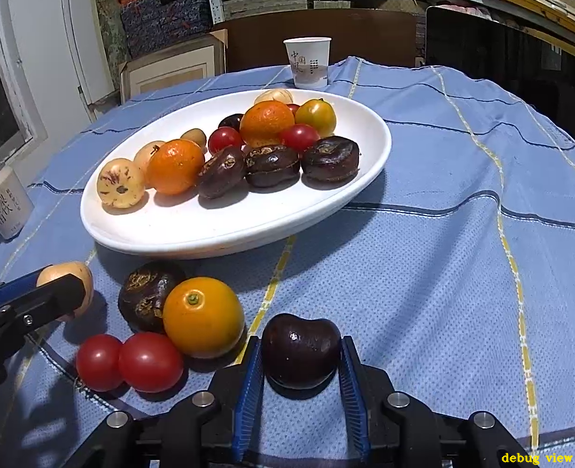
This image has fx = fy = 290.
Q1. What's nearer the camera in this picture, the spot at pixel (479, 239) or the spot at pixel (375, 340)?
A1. The spot at pixel (375, 340)

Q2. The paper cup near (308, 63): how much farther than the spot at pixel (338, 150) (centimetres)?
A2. 19.9 cm

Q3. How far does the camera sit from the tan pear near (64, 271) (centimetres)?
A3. 12.7 cm

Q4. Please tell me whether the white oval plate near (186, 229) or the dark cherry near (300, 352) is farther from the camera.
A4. The white oval plate

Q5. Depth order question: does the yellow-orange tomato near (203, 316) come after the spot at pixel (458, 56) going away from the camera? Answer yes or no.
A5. No

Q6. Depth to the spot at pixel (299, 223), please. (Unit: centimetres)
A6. 14.1 cm

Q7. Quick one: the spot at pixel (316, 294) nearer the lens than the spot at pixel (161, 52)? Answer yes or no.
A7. Yes

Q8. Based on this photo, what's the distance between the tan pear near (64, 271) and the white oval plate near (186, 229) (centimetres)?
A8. 8.6 cm

